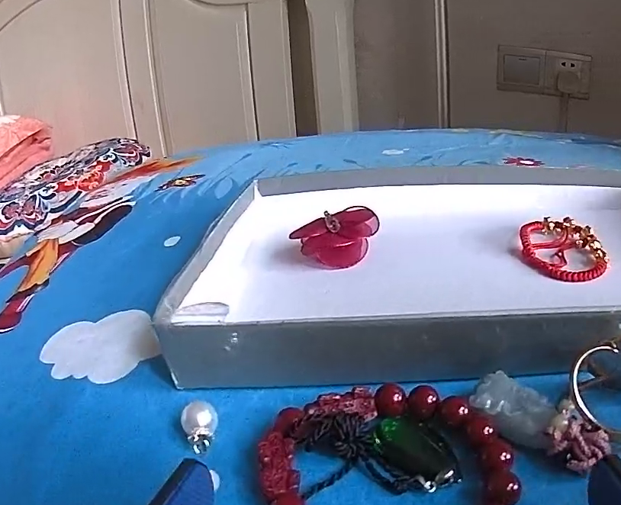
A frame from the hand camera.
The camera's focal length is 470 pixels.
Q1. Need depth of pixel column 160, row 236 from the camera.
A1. The estimated depth of pixel column 160, row 236 from the camera is 0.343 m.

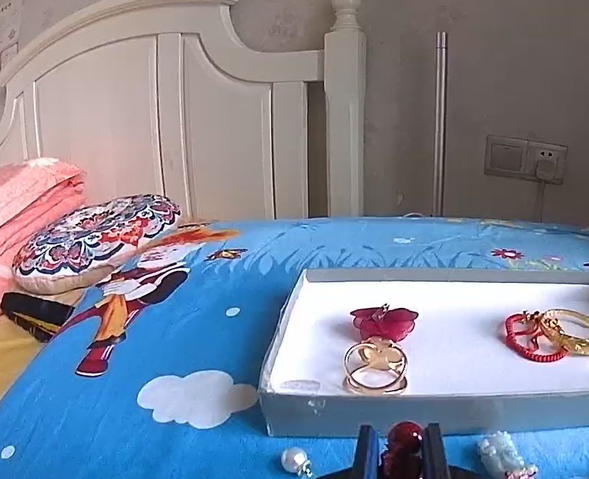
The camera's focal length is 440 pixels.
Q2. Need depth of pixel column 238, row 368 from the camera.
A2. The estimated depth of pixel column 238, row 368 from the camera is 0.306 m.

